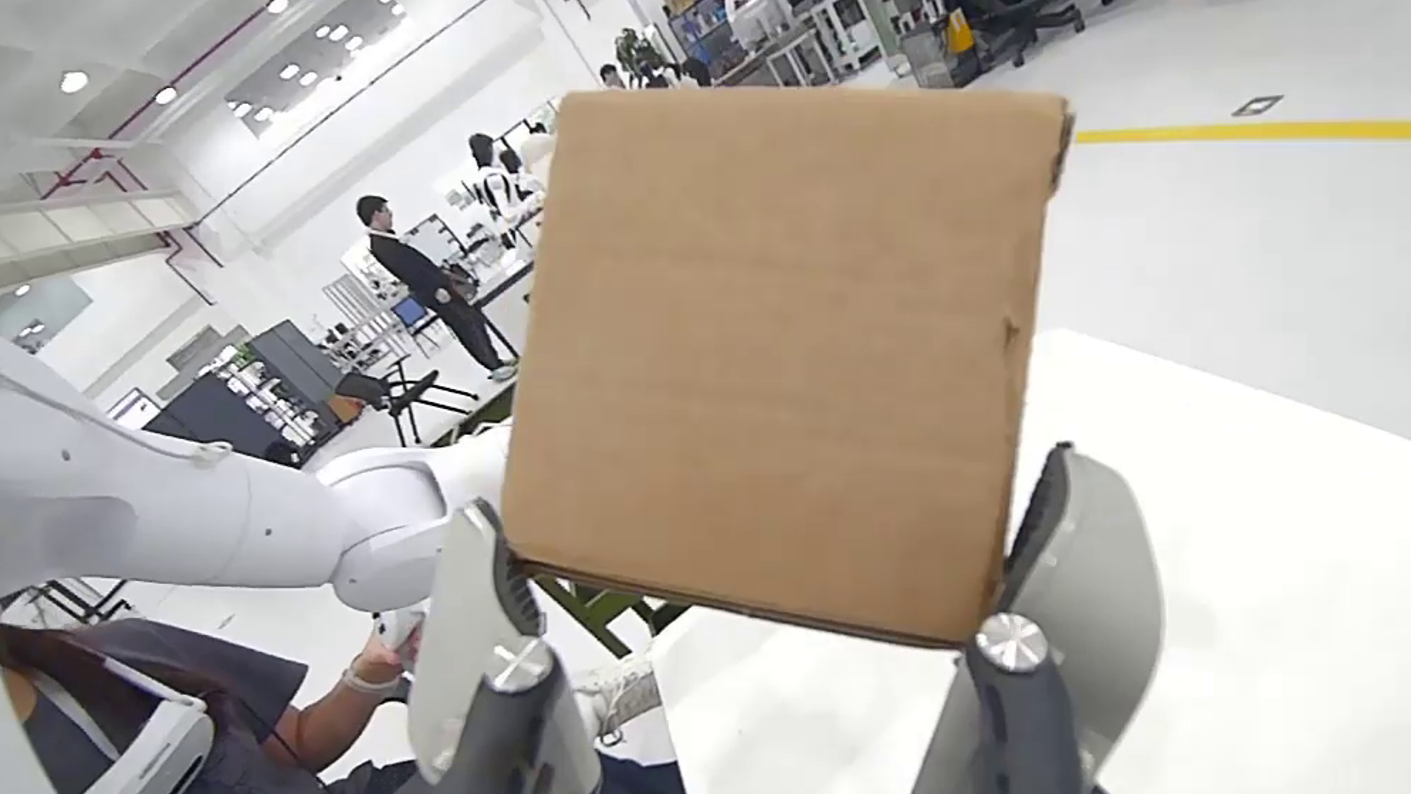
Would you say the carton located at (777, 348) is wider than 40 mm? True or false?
True

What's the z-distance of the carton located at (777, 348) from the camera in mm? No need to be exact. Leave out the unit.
99

